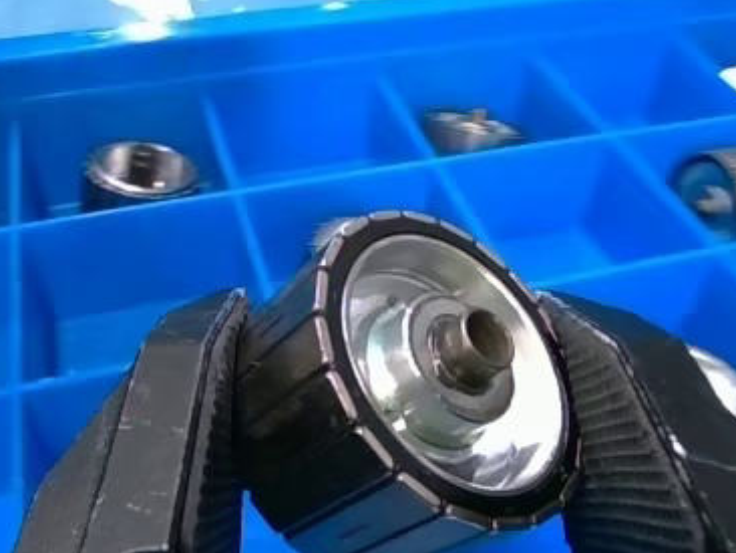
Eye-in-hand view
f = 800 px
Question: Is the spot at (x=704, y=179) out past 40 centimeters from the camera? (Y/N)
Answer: N

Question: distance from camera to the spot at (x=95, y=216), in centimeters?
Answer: 18 centimeters

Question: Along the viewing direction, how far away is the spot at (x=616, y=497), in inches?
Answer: 3 inches

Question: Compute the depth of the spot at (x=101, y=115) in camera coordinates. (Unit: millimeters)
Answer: 208 millimeters

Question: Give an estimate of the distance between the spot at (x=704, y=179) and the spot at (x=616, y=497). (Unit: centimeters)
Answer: 18 centimeters

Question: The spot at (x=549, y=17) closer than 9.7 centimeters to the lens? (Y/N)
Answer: N

